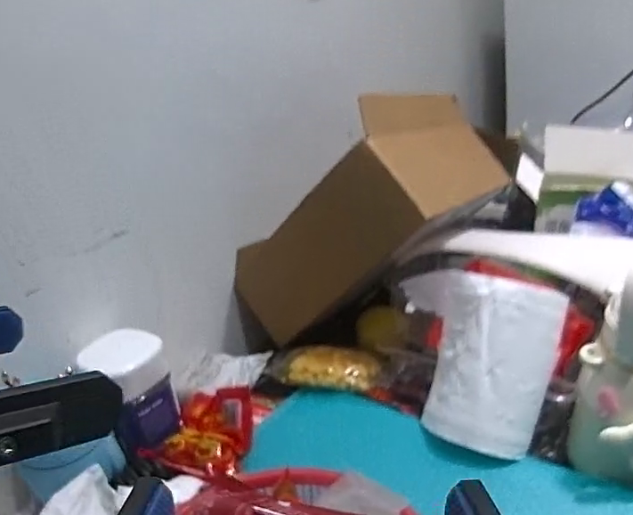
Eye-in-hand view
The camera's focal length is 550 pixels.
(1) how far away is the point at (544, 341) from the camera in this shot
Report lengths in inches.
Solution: Roughly 15.0 inches from the viewpoint.
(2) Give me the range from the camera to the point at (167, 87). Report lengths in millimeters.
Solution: Roughly 478 millimeters.
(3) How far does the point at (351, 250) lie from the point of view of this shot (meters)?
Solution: About 0.484 meters from the camera.
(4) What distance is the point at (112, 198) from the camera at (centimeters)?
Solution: 44.9 centimeters, roughly.
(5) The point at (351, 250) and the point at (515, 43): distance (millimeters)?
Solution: Estimated: 688 millimeters.
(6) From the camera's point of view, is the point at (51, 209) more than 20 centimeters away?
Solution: Yes
